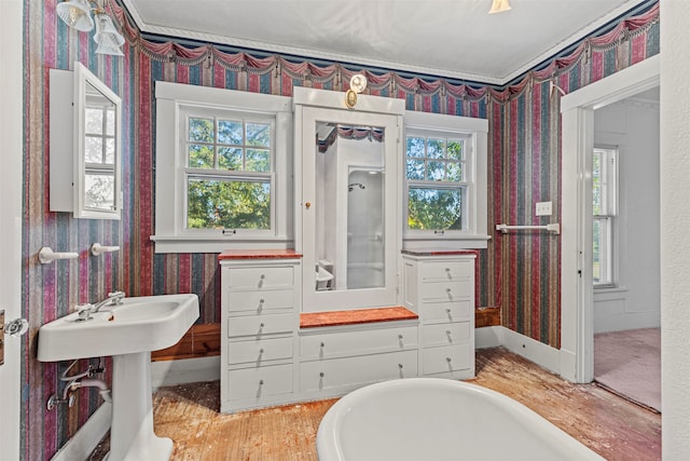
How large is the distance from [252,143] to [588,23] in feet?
8.95

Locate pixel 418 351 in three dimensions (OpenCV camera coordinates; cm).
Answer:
(58, 94, 259)

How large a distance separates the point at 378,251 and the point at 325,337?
86cm

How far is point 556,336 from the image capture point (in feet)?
9.16

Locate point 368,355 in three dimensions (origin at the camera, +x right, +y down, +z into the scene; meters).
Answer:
(0.17, 0.93, 2.48)

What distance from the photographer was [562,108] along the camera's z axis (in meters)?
2.73

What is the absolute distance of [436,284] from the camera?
2.67 m

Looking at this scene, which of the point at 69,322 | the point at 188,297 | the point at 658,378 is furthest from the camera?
the point at 658,378

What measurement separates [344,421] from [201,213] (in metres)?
2.03

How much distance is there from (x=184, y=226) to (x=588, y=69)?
3358 mm

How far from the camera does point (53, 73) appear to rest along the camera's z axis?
1467mm

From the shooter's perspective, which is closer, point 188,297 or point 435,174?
point 188,297

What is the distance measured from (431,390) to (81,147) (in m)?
1.99

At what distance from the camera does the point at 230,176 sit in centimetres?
273

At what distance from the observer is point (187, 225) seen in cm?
267

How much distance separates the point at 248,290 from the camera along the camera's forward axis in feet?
7.36

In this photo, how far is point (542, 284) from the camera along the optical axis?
9.69ft

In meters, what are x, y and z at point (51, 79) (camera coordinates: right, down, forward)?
(-1.29, -0.66, 1.46)

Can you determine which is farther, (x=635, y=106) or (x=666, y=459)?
(x=635, y=106)

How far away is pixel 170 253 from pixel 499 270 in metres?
3.06

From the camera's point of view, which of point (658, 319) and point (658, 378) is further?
point (658, 319)

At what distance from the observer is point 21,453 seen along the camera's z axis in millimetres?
1263

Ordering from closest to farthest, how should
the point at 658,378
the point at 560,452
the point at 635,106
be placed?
the point at 560,452, the point at 658,378, the point at 635,106
